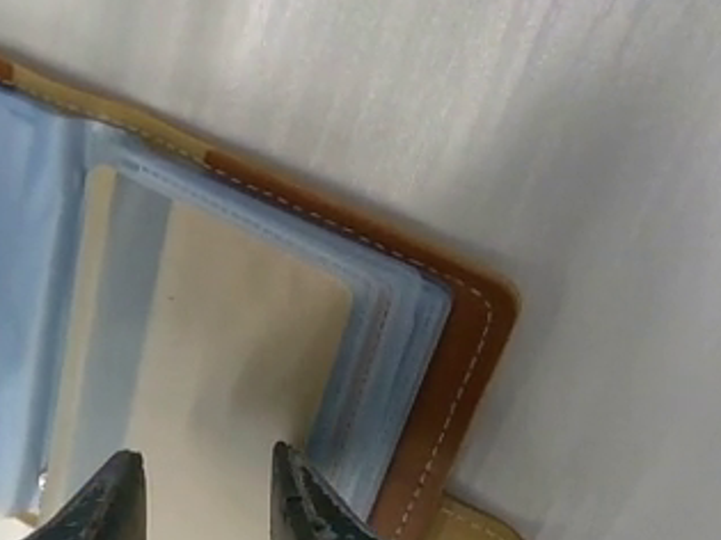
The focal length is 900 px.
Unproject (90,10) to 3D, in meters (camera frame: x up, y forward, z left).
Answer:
(0.046, 0.159, 0.048)

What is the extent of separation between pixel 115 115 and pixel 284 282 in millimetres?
45

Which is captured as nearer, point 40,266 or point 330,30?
point 330,30

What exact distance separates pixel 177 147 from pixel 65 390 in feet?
0.18

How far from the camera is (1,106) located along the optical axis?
0.16 m

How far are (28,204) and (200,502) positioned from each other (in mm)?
66

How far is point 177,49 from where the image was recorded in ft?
0.51

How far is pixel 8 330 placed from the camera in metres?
0.17

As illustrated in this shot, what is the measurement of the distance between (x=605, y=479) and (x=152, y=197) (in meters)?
0.09

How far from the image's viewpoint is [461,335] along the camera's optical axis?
144mm

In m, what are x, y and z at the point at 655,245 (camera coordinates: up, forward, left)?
(0.003, 0.134, -0.041)

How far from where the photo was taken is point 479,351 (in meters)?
0.14

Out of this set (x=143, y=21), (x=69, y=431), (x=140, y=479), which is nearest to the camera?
(x=140, y=479)

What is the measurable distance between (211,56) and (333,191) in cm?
3.1

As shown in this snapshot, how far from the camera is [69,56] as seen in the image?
0.16 meters

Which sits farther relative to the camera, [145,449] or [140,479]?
[145,449]

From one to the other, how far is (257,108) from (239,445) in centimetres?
6.0

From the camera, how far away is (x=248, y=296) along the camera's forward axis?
0.497 feet

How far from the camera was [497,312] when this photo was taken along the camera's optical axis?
143 millimetres

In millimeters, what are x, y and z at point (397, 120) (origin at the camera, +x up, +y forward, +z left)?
(23, 143, -5)

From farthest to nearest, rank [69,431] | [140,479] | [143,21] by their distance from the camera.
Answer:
[69,431]
[143,21]
[140,479]

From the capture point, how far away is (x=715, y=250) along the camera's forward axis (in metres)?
0.13

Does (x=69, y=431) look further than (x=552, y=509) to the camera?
Yes
